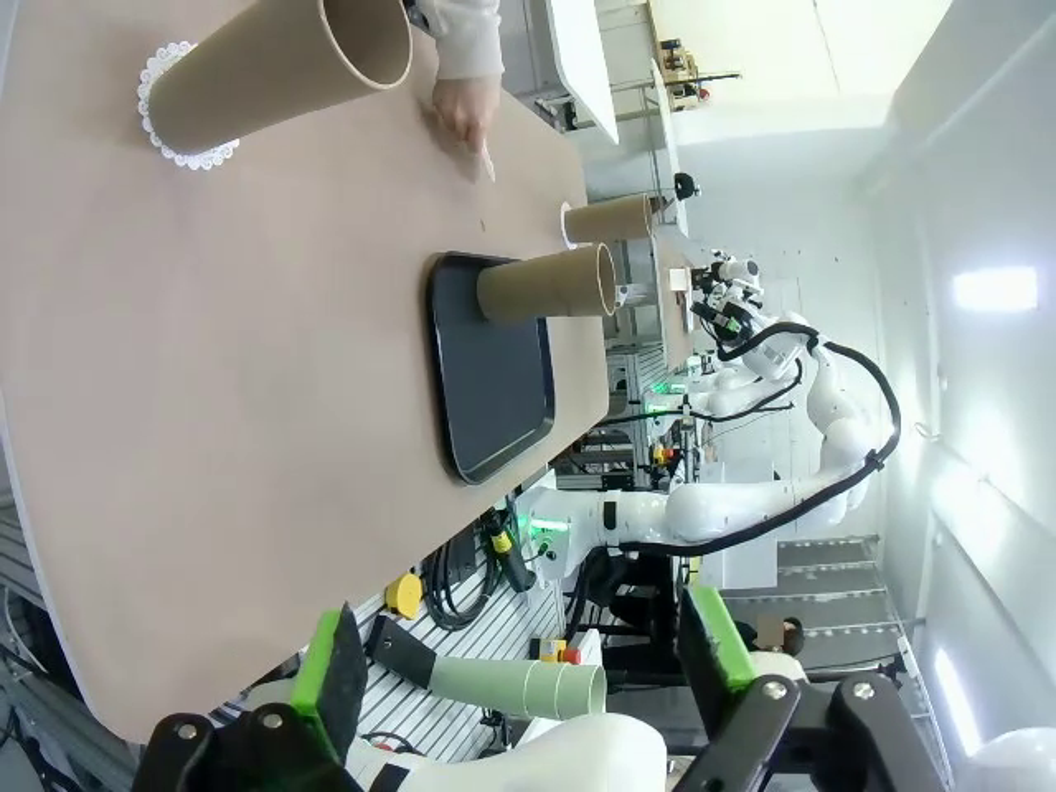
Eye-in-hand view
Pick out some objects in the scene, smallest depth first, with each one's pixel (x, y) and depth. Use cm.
brown cardboard tube: [274, 61], 25.0 cm
white paper doily: [167, 56], 29.8 cm
brown cardboard tube: [581, 281], 66.2 cm
yellow cap: [403, 596], 75.4 cm
black tray: [494, 381], 76.2 cm
brown cardboard tube: [626, 216], 103.5 cm

